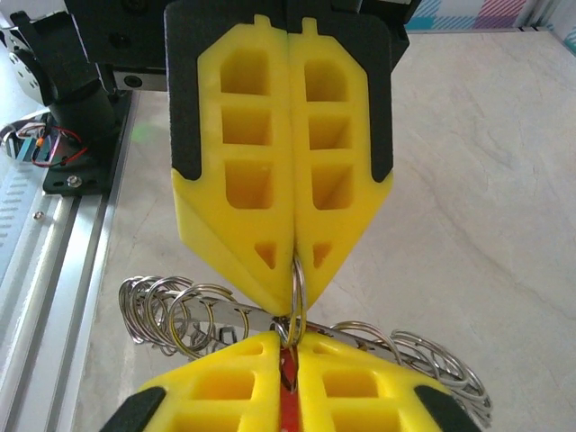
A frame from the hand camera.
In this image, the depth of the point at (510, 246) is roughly 14.3 inches.
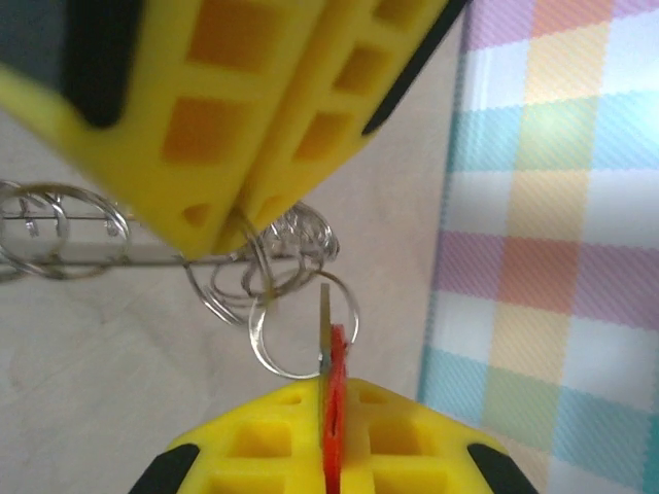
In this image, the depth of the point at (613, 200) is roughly 18.2 inches.
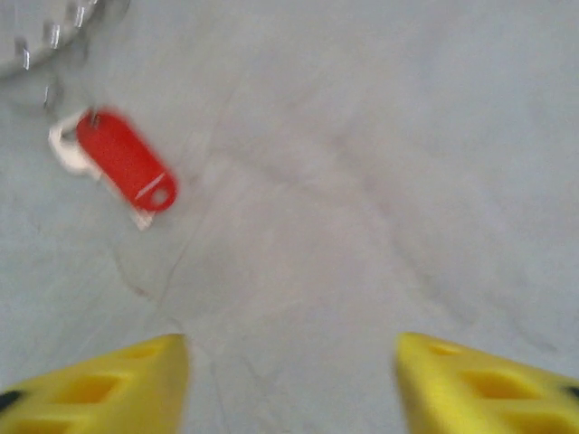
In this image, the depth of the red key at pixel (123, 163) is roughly 5.6 inches.
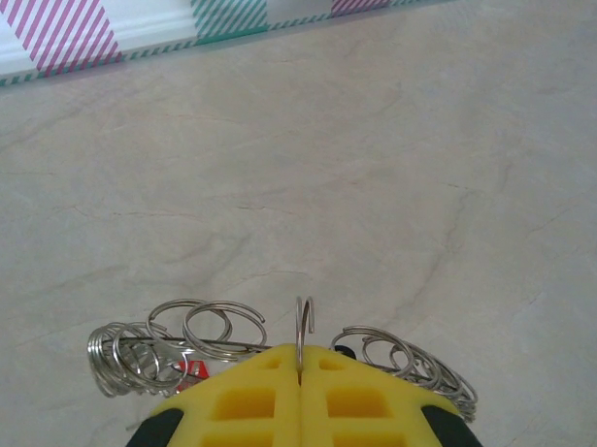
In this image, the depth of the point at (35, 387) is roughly 9.7 inches.
